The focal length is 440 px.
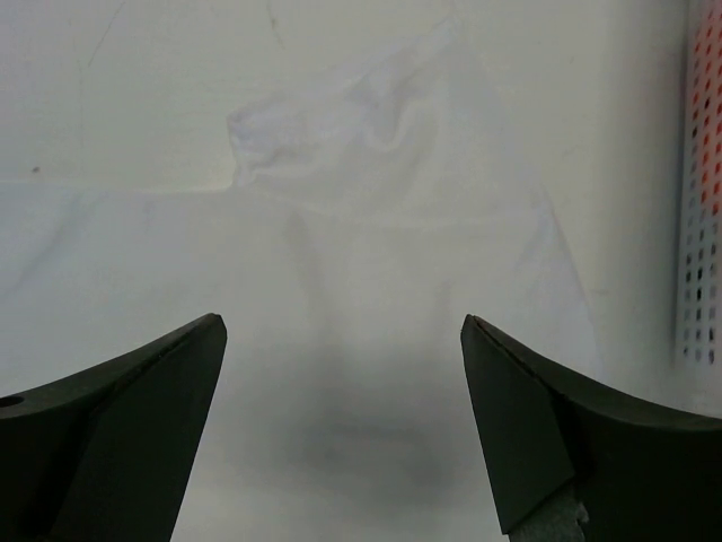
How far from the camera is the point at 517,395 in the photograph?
0.101 m

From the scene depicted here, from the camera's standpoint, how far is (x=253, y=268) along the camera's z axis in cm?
26.2

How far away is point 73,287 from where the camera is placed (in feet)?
0.857

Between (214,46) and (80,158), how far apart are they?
0.108m

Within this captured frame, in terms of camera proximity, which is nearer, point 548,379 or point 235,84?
point 548,379

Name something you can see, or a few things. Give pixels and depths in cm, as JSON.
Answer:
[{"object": "basket wall", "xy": [702, 192], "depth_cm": 24.2}, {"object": "crumpled sleeve", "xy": [372, 124], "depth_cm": 27.1}]

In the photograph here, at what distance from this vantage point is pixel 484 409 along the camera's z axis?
126 mm

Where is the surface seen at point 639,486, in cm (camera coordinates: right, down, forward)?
(3.7, 2.8, 5.8)

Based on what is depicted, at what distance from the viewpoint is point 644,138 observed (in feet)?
0.889

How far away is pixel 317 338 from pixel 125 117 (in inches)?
7.13

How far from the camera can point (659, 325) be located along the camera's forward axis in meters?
0.259

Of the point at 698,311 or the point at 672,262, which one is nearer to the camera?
the point at 698,311

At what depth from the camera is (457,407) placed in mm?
254

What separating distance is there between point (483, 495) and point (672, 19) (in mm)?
317

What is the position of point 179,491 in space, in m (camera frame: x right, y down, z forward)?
(-0.048, 0.056, 0.115)

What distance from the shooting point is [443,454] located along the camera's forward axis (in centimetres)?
25.2

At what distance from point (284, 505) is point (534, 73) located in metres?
0.300

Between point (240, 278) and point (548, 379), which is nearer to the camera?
point (548, 379)
